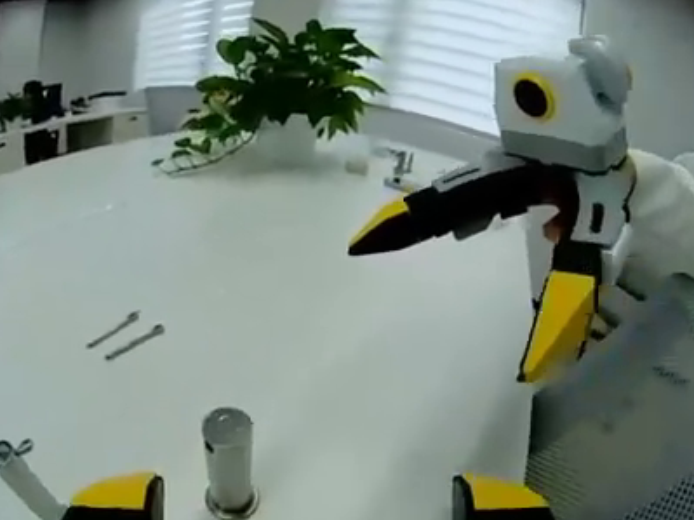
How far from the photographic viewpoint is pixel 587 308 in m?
0.124

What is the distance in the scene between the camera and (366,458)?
0.189 metres

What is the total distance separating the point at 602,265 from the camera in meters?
0.130

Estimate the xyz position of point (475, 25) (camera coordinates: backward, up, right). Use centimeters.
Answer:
(-190.6, 152.4, 85.2)

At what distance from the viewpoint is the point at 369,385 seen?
9.66 inches

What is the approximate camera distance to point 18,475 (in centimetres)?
7.9

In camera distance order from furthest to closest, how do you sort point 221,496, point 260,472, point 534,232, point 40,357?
point 534,232 > point 40,357 > point 260,472 > point 221,496

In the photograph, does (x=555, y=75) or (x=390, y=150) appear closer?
(x=555, y=75)

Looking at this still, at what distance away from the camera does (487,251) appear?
0.568m

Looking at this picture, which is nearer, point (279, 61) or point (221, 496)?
point (221, 496)

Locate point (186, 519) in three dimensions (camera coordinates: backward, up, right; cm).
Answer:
(-13.0, -12.2, -7.4)

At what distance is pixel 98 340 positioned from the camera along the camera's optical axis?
22.4 cm

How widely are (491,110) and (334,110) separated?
66.30 inches

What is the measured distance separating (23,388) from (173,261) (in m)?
0.206

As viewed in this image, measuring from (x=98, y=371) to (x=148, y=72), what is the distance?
410.2 cm

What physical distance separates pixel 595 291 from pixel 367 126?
2442 mm

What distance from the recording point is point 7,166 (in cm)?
172.0

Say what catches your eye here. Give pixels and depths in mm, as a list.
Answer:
- worktop [331,350]: 271 mm
